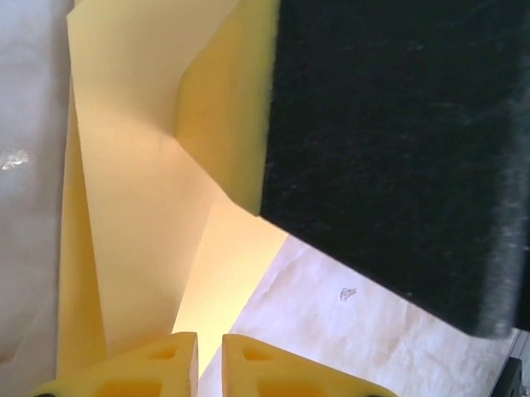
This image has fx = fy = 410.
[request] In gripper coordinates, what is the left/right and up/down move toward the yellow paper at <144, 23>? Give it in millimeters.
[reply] It's 17 mm to the left and 67 mm up in the gripper's frame.
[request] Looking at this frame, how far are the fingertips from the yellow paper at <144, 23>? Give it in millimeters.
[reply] It's 79 mm.
